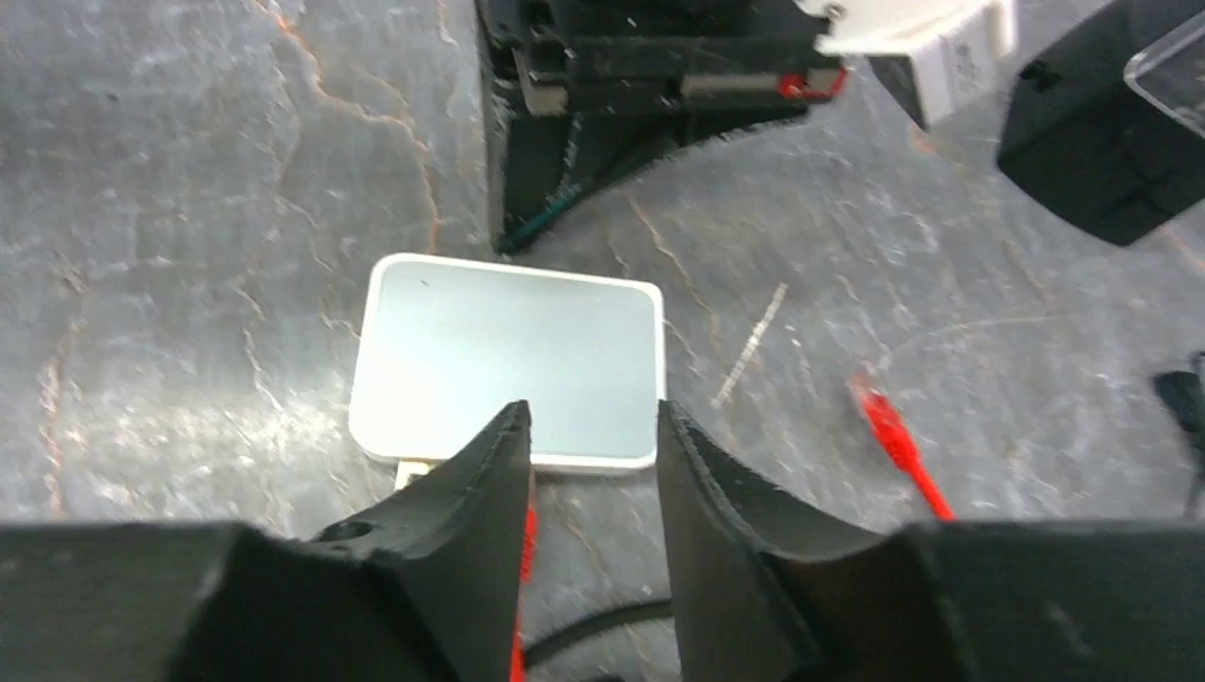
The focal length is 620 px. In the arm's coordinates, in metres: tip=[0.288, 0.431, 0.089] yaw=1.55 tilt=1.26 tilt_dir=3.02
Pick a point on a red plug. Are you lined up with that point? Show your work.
Red plug: pixel (888, 426)
Where the gripper would land, going straight down: (543, 457)
Error right in the image ~ 0.142 m
Error up in the image ~ 0.019 m
Image right, in the arm's axes = (cos(yaw), sin(yaw)) = (cos(1.55), sin(1.55)) = (0.021, 1.000)
Image up, in the arm's axes = (-sin(yaw), cos(yaw)) = (-1.000, 0.021)
Move = error right * image right + error up * image up = 0.142 * (0.021, 1.000) + 0.019 * (-1.000, 0.021) = (-0.016, 0.142) m
New position = tip + move = (0.288, 0.431) + (-0.016, 0.142) = (0.272, 0.573) m
Distance to move = sqrt((-0.016)**2 + 0.142**2) = 0.143 m
Lined up (within 0.02 m)? 0.143 >= 0.02, so no
